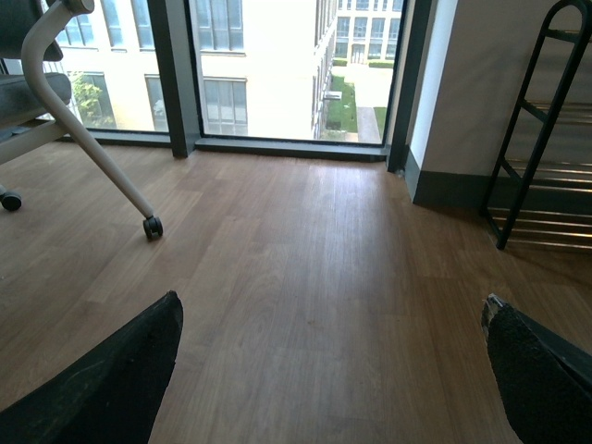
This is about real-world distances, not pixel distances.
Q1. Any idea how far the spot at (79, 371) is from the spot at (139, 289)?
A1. 79.8 centimetres

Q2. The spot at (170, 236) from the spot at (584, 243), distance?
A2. 109.3 centimetres

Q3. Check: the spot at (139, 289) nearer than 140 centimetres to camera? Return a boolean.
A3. true

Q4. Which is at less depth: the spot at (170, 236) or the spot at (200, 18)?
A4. the spot at (170, 236)

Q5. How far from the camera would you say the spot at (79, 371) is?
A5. 6.9 centimetres

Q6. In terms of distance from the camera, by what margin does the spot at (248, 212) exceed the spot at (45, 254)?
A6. 18.4 centimetres

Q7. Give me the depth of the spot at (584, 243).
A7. 96.3 centimetres

